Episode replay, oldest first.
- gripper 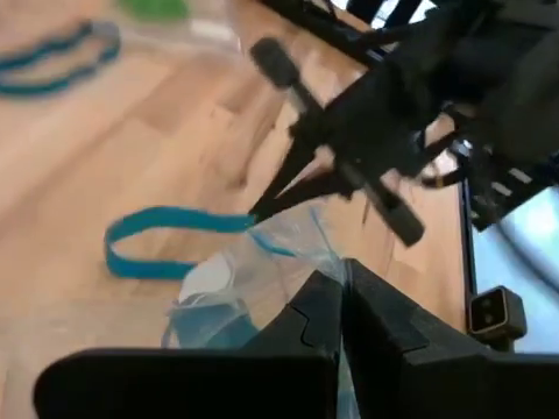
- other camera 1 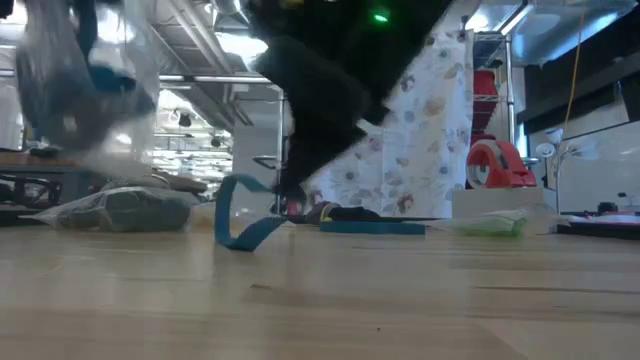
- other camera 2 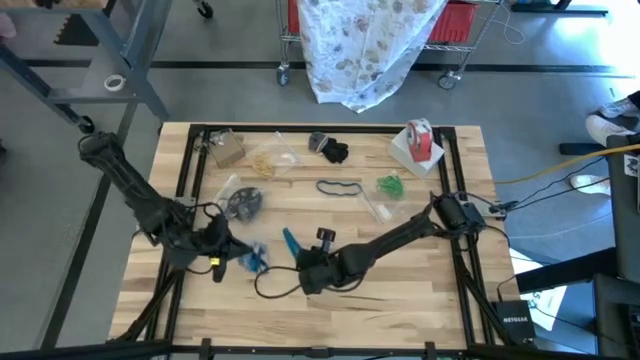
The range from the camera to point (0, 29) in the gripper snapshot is 0.385 m.
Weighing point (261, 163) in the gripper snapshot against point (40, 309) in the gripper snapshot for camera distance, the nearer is point (40, 309) in the gripper snapshot.
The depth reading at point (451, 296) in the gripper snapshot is 0.410 m.
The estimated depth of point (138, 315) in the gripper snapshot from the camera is 0.275 m.
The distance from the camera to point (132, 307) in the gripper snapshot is 0.276 m.
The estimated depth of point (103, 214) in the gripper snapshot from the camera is 0.310 m.
